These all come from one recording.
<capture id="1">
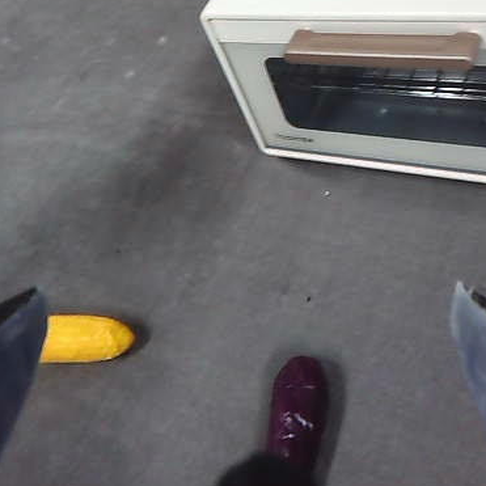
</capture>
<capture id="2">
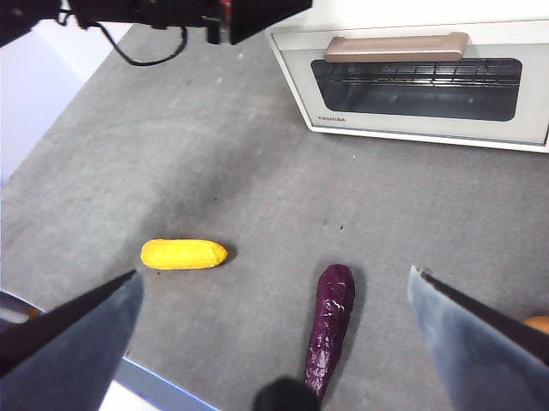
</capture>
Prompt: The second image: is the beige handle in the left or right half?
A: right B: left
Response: A

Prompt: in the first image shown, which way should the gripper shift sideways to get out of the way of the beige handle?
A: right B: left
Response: B

